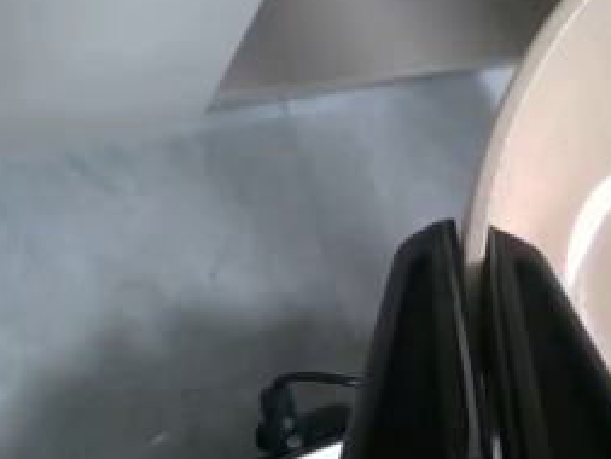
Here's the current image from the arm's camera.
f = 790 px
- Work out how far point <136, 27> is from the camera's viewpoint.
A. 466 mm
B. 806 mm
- A.
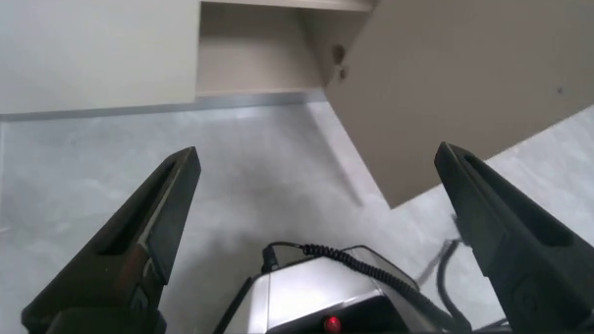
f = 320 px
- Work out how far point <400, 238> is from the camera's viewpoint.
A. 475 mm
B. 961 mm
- B.
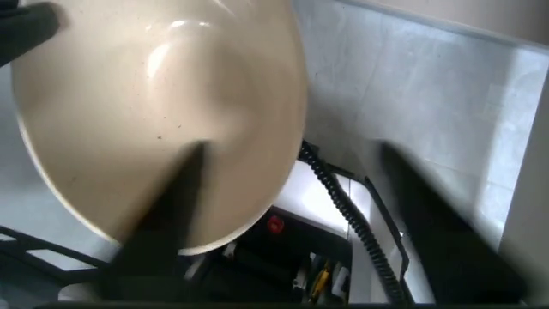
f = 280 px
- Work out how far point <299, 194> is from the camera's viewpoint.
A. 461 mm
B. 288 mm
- A.
